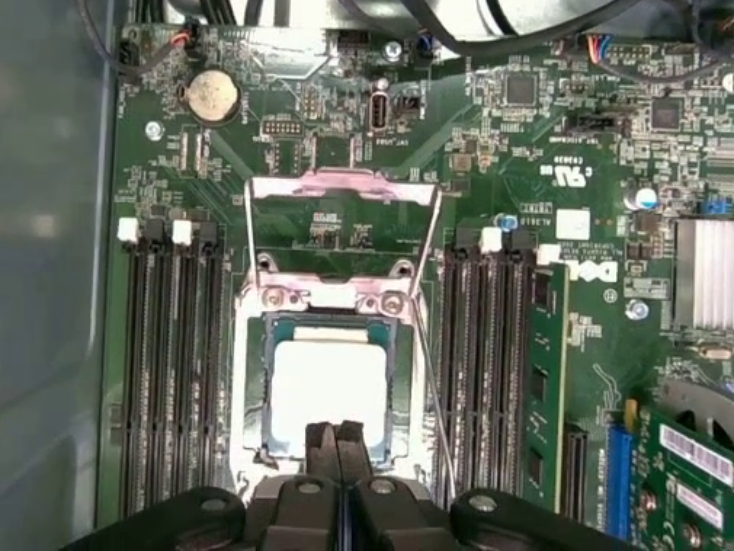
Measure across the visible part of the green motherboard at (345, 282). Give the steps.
Real span ≈ 23.4 cm
Edge pixels: (108, 272), (711, 298)
Span in pixels = √((711 - 108)² + (298 - 272)²) = 604 px
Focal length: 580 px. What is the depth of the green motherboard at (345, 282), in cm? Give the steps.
Depth = focal length × real span / span in pixels = 580 × 23.4 / 604 = 22.5 cm
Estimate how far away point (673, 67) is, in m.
0.229
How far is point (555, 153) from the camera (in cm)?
23.0
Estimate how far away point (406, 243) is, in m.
0.230
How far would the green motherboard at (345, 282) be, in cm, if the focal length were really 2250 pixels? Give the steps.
Depth = focal length × real span / span in pixels = 2250 × 23.4 / 604 = 87.2 cm
